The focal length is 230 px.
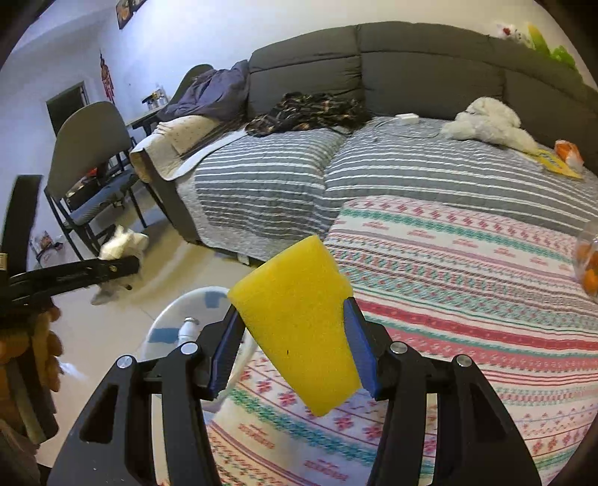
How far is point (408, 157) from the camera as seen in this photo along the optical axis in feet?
1.256

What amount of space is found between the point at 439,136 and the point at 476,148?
0.398ft

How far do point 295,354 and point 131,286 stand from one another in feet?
3.643

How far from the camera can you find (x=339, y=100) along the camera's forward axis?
0.662 metres

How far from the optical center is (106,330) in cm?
71.1

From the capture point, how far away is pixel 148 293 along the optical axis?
0.829m

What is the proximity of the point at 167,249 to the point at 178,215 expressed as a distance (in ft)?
0.898

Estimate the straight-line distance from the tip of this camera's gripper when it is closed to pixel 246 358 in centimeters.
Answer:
14.2

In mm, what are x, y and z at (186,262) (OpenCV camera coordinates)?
(-464, 65, 918)

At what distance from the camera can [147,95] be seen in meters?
1.467

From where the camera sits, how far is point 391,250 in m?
0.293

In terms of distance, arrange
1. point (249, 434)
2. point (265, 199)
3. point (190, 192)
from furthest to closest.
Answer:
point (190, 192) > point (265, 199) > point (249, 434)

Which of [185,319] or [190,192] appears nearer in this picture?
[185,319]

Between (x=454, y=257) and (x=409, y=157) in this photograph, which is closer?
(x=454, y=257)

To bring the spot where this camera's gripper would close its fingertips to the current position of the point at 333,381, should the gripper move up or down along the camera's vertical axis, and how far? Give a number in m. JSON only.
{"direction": "down", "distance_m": 0.029}

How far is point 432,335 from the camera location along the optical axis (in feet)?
0.634

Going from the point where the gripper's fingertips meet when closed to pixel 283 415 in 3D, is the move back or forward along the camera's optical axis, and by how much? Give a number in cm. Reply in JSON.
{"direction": "forward", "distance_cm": 4.0}

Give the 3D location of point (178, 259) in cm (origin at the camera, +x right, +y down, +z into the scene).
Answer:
(-52.3, 5.3, 95.0)

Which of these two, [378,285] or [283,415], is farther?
[378,285]

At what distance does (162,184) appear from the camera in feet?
2.499

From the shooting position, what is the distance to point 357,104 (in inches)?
25.40

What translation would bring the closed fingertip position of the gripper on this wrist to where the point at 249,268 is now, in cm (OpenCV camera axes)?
(-15.9, 3.6, 67.3)

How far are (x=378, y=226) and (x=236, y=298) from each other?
0.280 m

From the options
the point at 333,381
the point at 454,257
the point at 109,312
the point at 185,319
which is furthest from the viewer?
the point at 109,312

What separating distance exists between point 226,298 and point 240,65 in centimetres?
114.4

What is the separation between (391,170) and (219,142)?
0.606 m

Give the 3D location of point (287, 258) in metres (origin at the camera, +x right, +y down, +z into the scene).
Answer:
(-0.003, 0.005, 0.114)
